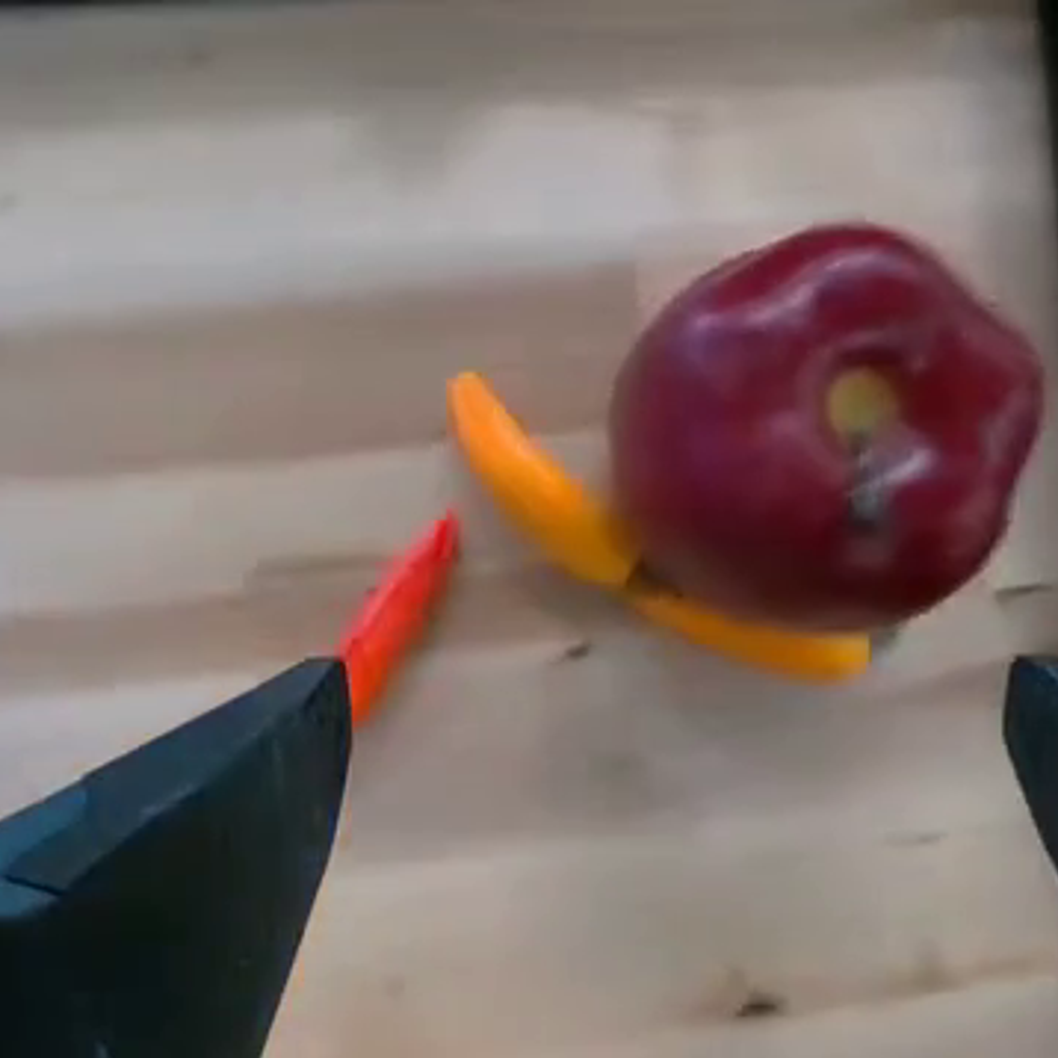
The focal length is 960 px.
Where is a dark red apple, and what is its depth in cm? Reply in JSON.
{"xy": [828, 421], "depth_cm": 13.6}
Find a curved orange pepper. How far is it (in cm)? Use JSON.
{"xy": [586, 539], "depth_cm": 19.9}
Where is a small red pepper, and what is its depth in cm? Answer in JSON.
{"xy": [394, 616], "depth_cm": 19.9}
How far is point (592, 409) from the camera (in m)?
0.211
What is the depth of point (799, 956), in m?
0.215
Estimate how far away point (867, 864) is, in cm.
21.7
